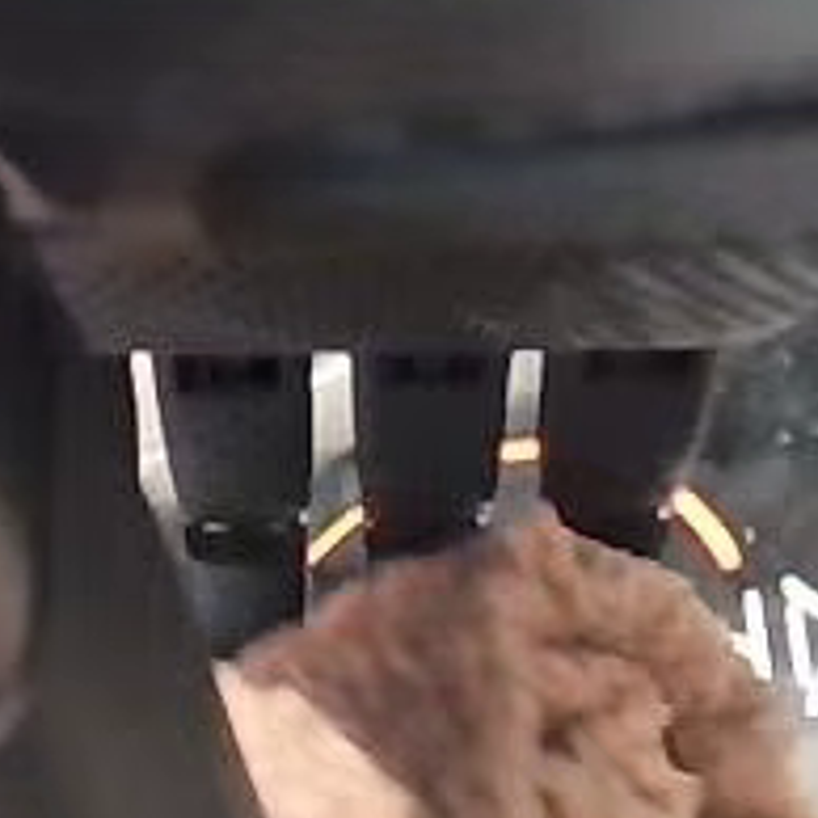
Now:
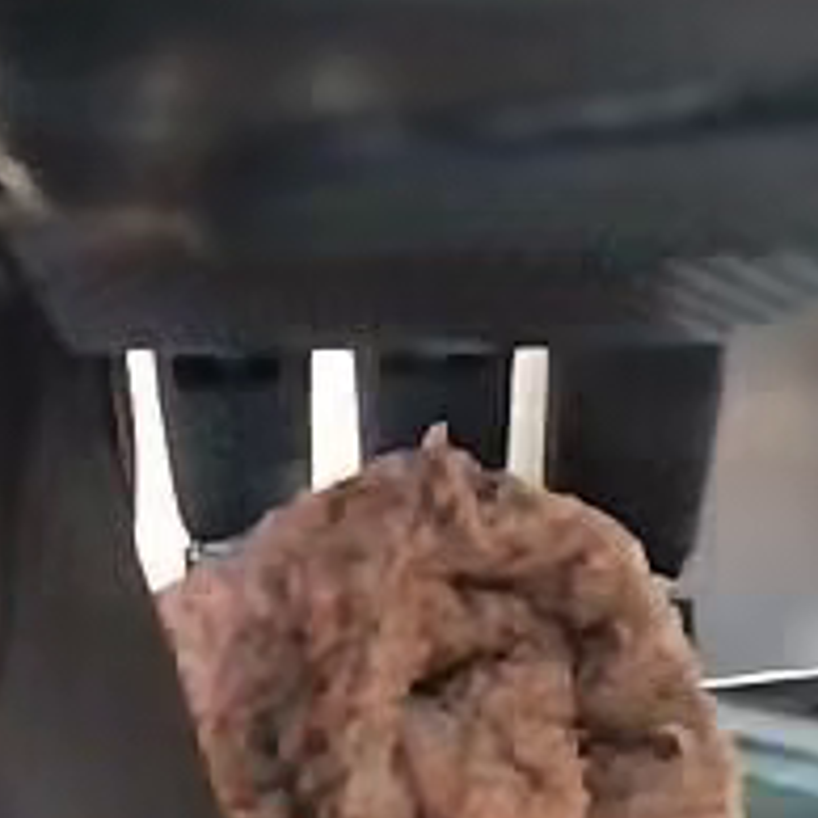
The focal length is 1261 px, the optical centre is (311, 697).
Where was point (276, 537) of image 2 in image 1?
moved
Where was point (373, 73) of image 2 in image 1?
on the gripper
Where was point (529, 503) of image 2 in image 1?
moved
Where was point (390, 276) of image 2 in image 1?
on the gripper
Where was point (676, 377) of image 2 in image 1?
on the gripper
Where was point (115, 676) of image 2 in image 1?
on the gripper
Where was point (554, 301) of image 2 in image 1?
on the gripper
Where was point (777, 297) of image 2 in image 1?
on the gripper
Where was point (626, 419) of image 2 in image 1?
on the gripper
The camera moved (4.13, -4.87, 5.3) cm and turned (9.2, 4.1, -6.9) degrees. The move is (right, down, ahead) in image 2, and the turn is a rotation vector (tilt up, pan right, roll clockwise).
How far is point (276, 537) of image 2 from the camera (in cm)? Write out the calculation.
Same point in image 1: it moved, so can't triangulate
Depth by eye ≈ 8.7 cm
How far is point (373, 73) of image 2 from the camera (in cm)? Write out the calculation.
Same point in image 1: it moves with the camera, so can't triangulate
Depth by eye ≈ 5.0 cm
